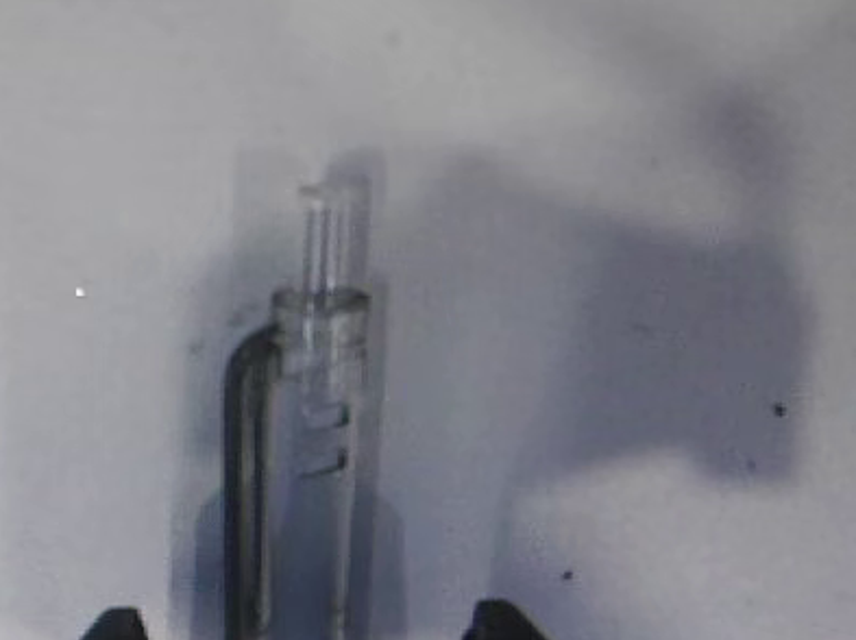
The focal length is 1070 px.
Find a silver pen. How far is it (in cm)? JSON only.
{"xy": [295, 377], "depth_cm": 11.9}
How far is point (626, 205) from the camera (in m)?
0.116
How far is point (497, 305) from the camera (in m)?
0.120
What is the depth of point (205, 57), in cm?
11.5
